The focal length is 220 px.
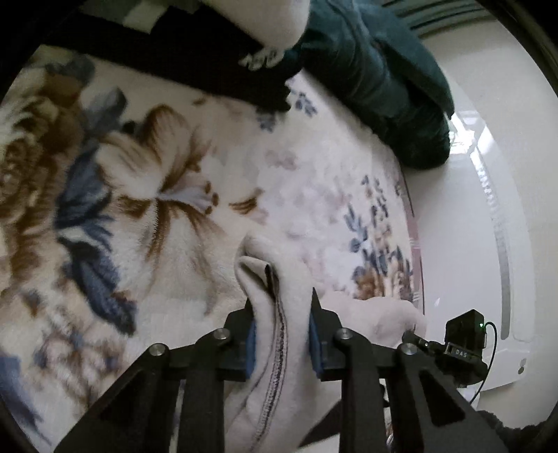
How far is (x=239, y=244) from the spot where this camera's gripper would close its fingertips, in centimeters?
4.1

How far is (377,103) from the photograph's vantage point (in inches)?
13.84

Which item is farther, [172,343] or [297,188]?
[297,188]

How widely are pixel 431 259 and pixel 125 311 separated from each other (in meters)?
0.765

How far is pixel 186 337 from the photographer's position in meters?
0.101

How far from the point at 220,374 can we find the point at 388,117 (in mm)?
559

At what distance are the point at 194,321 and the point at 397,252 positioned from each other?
39.3 cm

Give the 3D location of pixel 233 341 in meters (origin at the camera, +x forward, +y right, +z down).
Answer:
(0.077, -0.019, 0.043)

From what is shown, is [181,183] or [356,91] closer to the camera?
[181,183]

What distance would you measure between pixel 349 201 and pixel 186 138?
8.32 inches

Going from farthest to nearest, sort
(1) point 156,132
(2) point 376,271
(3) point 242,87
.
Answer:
(2) point 376,271, (3) point 242,87, (1) point 156,132

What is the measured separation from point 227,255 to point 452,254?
0.721 metres

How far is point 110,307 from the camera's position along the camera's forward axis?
0.077 m

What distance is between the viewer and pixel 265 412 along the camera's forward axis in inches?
3.00

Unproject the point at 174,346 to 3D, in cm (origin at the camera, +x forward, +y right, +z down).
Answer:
(9.5, -5.8, 6.0)

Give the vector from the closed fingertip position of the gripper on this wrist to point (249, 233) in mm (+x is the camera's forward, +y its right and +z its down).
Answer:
(17, -21, -36)

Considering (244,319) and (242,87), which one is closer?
(244,319)

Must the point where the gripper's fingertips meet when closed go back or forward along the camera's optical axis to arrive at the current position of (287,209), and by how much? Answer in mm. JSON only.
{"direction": "forward", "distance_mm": 50}

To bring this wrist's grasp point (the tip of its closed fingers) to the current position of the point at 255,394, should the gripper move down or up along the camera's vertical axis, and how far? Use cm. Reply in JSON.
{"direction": "down", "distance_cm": 4.2}

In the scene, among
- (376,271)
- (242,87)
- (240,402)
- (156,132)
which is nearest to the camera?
(240,402)

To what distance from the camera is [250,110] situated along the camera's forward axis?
180 millimetres

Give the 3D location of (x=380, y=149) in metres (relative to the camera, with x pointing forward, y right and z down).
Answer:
(0.458, 0.251, -0.215)

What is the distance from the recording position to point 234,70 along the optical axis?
14.5cm

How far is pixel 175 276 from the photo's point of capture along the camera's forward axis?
10.7 cm

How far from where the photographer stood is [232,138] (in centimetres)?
15.8

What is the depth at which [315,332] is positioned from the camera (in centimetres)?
8.5

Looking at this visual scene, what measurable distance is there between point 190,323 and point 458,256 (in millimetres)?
752
